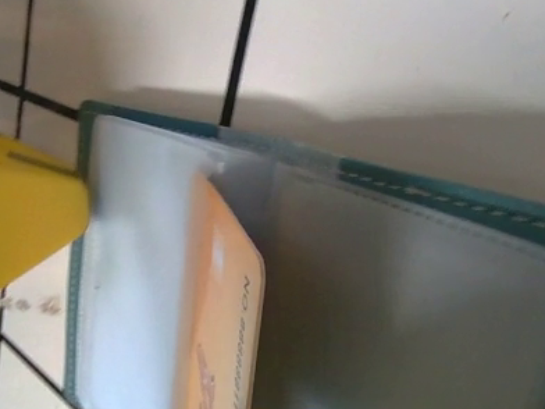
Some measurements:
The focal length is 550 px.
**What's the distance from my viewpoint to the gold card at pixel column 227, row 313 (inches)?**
4.4 inches.

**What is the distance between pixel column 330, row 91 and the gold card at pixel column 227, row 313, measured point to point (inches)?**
2.0 inches.

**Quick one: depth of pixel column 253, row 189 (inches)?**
5.1 inches.

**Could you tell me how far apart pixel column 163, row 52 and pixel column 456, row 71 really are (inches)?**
3.2 inches.

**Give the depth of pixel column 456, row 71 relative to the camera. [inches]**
4.1 inches.

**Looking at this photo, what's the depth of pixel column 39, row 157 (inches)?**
6.4 inches.

